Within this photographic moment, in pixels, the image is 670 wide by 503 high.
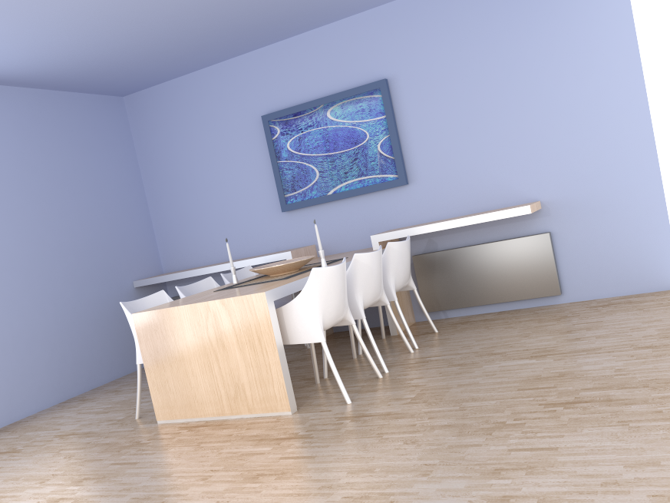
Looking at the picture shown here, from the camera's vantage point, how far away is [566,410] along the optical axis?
2.99 m

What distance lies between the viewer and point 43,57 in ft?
17.3

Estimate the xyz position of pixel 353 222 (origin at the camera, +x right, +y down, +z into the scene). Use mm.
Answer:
(165, -261, 6105)

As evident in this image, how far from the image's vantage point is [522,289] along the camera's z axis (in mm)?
5451

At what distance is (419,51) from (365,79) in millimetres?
524

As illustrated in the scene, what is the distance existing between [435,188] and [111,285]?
316cm

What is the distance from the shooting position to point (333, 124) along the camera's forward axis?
598 cm

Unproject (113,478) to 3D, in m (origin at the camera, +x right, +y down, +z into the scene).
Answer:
(-1.11, 1.13, 3.41)

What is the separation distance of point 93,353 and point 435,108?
3.69 metres

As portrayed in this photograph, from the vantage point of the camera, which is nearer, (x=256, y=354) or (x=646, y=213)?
(x=256, y=354)

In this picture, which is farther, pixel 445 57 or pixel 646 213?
pixel 445 57

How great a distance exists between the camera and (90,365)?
608cm

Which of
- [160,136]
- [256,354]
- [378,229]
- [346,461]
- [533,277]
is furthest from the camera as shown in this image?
[160,136]

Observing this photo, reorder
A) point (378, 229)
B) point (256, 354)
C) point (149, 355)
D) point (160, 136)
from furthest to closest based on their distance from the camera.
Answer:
point (160, 136) > point (378, 229) > point (149, 355) > point (256, 354)

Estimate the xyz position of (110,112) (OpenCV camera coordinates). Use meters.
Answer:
(-2.24, -1.38, 6.83)

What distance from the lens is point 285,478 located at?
2901 millimetres

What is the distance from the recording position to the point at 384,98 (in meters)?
5.75

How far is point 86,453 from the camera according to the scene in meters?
3.97

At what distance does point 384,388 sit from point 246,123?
3353 millimetres

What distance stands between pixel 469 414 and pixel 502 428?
30 cm

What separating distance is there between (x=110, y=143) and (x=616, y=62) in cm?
464

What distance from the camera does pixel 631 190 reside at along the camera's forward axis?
5079 mm
